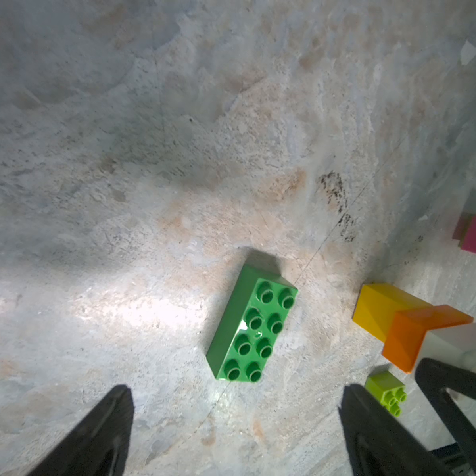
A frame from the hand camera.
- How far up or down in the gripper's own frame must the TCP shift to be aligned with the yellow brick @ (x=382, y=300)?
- Move 1.6 inches down.
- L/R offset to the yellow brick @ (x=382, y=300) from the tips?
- Just about 4.4 inches to the right.
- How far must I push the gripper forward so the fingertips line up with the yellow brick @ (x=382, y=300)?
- Still 4.0 inches.
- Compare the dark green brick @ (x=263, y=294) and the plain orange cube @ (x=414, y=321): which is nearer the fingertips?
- Go with the dark green brick.
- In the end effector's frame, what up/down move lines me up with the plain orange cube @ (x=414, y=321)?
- It's 1.3 inches down.
